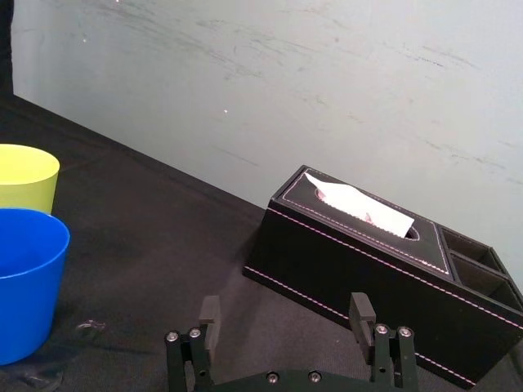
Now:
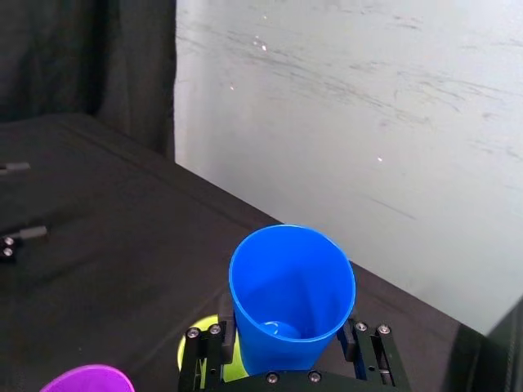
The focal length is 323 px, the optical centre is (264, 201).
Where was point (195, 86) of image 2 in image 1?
[43, 35]
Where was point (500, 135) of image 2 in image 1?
[311, 86]
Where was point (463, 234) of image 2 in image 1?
hidden
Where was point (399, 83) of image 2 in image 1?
[237, 40]
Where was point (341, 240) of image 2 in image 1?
hidden
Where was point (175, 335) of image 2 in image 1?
out of view
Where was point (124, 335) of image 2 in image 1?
out of view
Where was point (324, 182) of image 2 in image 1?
[178, 137]
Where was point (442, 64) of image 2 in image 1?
[268, 25]
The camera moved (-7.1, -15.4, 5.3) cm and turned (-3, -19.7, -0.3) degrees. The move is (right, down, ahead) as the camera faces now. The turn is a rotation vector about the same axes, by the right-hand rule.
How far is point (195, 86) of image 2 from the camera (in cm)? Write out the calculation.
Same point in image 1: (43, 35)
Lens distortion: small
With the camera's turn undone = (43, 35) rotated by (3, 19.7, 0.3) degrees = (177, 39)
Disparity in y = 39 - 86 = -47 px
Pixels from centre = 39 - 201 = -162 px
Depth = (focal length * move down - pixels from centre * move ahead) / disparity = (323 * (-15.4) - (-162) * 5.3) / (-47) = (-4974.2 - (-858.6)) / (-47) = -4115.6 / (-47) = 87.6 cm
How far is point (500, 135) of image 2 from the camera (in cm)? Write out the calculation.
Same point in image 1: (311, 86)
Lens distortion: small
With the camera's turn undone = (311, 86) rotated by (3, 19.7, 0.3) degrees = (439, 51)
Disparity in y = 51 - 135 = -84 px
Pixels from centre = 51 - 201 = -150 px
Depth = (focal length * move down - pixels from centre * move ahead) / disparity = (323 * (-15.4) - (-150) * 5.3) / (-84) = (-4974.2 - (-795)) / (-84) = -4179.2 / (-84) = 49.8 cm
